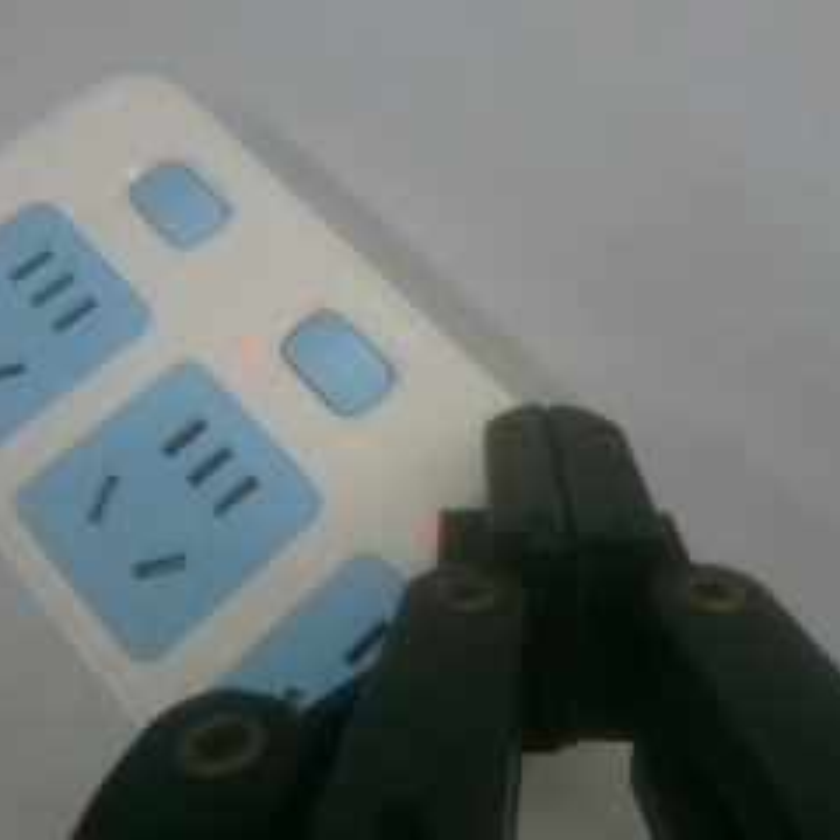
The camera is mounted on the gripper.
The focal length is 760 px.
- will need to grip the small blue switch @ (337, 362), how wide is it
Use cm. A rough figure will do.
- That'd be about 1 cm.
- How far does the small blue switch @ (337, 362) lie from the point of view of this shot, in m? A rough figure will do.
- Its depth is about 0.12 m.
